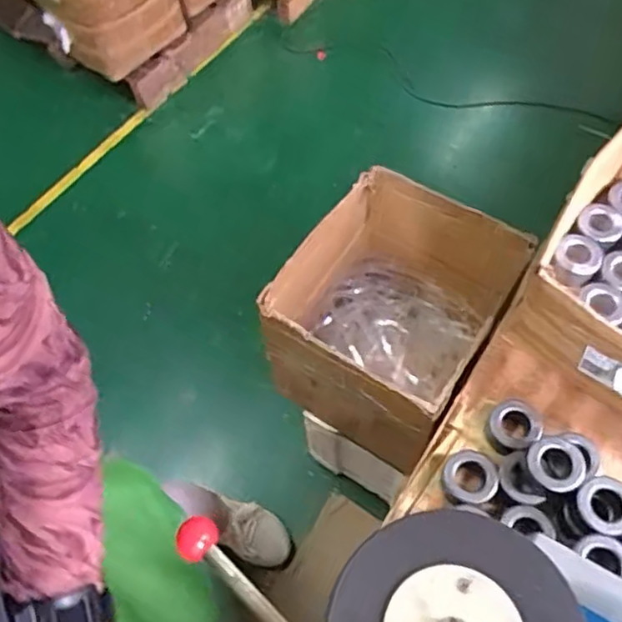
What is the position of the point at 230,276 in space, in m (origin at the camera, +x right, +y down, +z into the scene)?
(-0.210, -0.090, 1.643)

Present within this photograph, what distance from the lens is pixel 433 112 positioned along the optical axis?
6.475 ft

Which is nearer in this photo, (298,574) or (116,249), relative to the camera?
(298,574)

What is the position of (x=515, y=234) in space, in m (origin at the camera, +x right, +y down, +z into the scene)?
(0.298, -0.111, 0.916)

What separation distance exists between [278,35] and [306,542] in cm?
164.3

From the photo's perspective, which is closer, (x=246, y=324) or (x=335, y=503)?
(x=335, y=503)

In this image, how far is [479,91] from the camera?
2.046 metres

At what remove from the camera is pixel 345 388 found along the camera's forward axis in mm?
912

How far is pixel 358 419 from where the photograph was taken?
1015 millimetres

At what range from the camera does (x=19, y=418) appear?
0.407 metres

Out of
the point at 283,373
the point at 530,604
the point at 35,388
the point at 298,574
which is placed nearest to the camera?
the point at 530,604

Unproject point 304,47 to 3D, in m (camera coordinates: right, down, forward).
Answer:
(-0.021, -0.898, 2.148)

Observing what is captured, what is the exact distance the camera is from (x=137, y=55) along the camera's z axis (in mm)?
1818

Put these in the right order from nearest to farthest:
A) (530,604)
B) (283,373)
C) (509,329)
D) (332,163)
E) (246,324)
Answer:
(530,604)
(509,329)
(283,373)
(246,324)
(332,163)

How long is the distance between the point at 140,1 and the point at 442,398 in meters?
1.548

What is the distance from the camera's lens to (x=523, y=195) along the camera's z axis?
1.716 meters

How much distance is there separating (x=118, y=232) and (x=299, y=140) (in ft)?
2.051

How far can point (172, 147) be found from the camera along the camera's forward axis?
75.36 inches

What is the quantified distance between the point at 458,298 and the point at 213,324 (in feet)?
2.340

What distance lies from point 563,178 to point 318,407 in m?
1.062

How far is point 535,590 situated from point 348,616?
9.9 cm

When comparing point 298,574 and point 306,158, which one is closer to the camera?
point 298,574

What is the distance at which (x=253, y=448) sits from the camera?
146.2 cm
